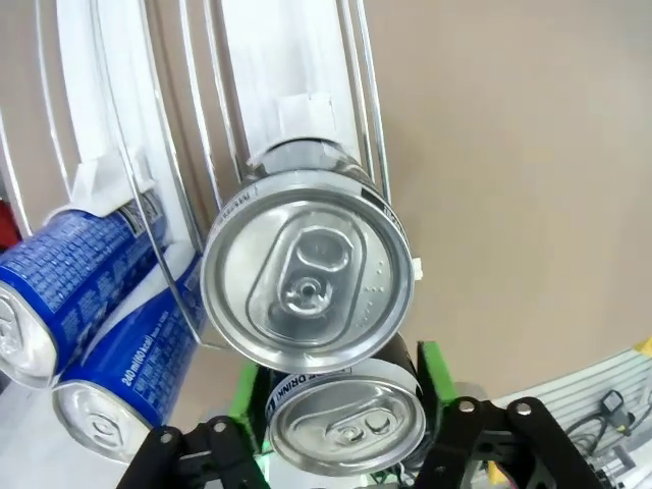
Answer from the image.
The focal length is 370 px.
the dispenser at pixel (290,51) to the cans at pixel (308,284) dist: 0.160m
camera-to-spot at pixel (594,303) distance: 0.286m
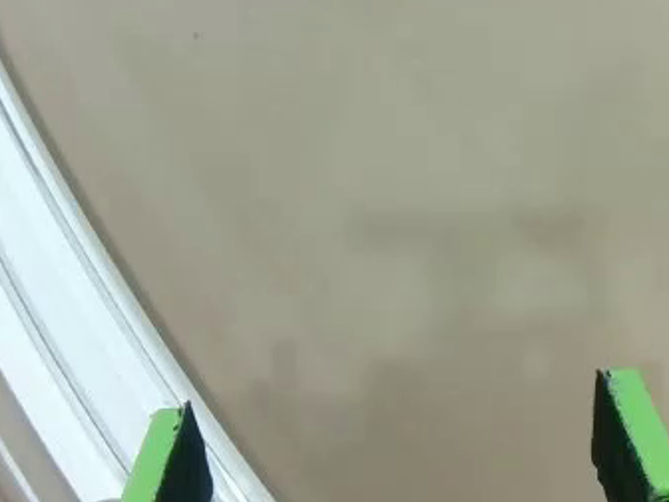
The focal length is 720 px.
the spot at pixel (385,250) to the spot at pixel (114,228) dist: 0.103m
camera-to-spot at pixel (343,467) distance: 0.245m
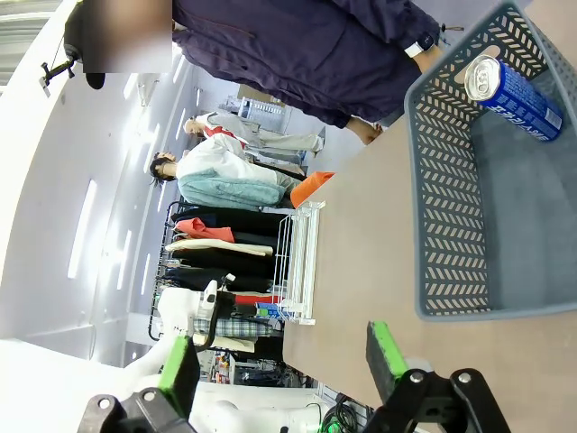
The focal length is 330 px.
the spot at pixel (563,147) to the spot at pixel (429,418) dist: 0.365m
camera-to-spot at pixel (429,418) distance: 0.086m
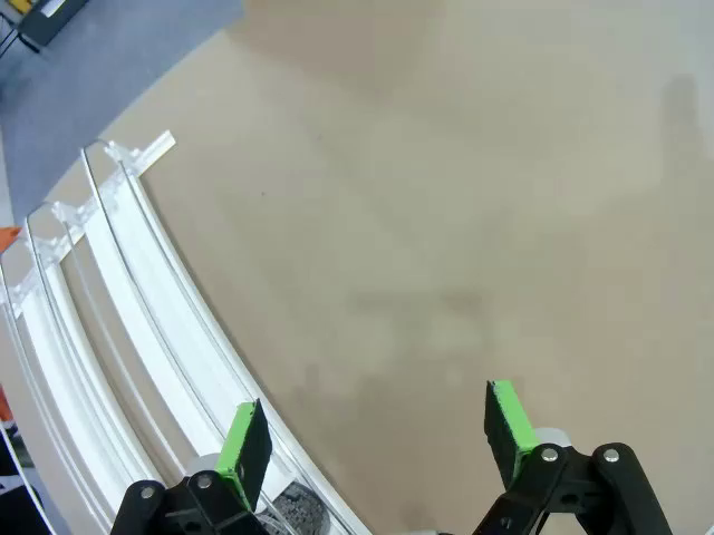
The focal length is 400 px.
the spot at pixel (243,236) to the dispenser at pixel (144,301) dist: 0.091m
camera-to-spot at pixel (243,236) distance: 0.263m
